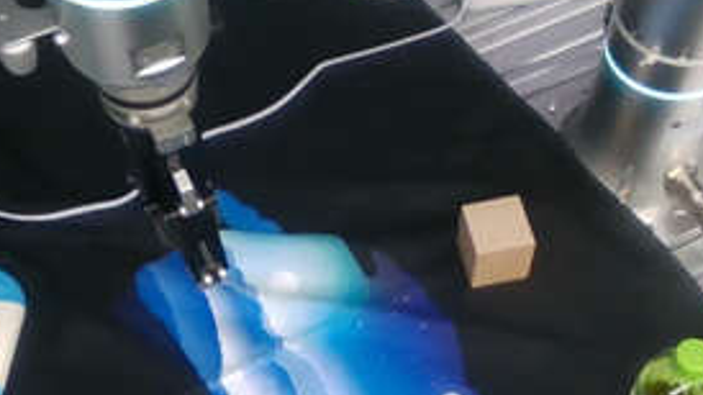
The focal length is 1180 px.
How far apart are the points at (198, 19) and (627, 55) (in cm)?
48.0
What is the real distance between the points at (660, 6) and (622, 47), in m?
0.07
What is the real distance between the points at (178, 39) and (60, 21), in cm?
7.2
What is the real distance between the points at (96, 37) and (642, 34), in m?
0.53
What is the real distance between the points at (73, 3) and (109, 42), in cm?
3.0
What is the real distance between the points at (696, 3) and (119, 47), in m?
0.52
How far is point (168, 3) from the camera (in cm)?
71.1
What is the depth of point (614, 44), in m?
1.09
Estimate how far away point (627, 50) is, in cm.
107.2
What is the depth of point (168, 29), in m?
0.72
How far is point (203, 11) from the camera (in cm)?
75.2
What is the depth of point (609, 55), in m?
1.11
